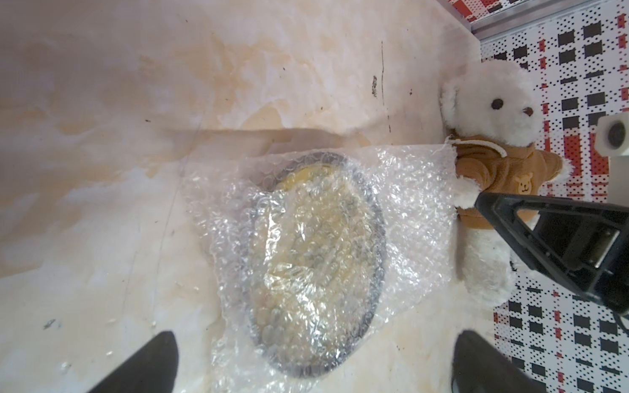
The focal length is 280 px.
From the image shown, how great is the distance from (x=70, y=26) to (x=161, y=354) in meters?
0.14

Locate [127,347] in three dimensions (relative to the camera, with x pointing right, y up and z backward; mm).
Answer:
(-91, -69, -141)

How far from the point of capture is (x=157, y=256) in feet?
0.50

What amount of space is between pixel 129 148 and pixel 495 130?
409mm

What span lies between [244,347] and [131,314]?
0.07 m

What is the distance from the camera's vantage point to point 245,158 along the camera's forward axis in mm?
189

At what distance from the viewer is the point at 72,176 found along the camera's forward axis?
0.13 m

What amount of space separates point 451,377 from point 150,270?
16.77 inches

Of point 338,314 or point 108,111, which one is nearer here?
point 108,111

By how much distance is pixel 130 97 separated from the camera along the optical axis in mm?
144

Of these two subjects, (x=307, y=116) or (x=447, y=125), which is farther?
(x=447, y=125)

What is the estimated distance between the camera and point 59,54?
4.92 inches

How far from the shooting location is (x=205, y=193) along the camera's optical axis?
0.557 ft

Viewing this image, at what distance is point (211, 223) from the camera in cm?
17.1

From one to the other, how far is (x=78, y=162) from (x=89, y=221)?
1.01 inches

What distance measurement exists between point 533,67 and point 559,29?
65 mm

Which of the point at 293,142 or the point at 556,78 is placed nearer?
the point at 293,142

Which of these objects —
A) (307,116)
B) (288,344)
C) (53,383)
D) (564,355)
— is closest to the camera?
(53,383)

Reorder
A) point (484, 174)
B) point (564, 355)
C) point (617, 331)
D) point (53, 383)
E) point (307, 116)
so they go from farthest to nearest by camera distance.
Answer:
point (564, 355)
point (617, 331)
point (484, 174)
point (307, 116)
point (53, 383)

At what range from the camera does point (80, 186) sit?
13.0cm

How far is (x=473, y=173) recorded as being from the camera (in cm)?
37.3

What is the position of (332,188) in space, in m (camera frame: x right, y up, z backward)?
(0.015, 0.007, -0.246)

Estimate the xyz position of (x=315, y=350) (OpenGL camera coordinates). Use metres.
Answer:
(0.001, -0.112, -0.227)
